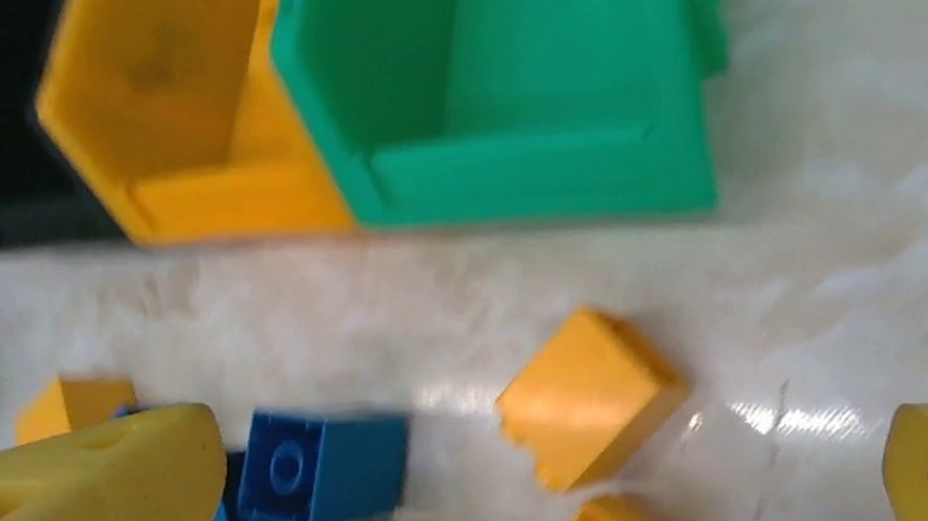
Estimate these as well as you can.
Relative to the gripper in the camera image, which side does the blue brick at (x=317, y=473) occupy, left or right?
Left

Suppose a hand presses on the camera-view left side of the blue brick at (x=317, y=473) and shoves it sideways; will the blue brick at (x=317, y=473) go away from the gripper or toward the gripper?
Toward the gripper

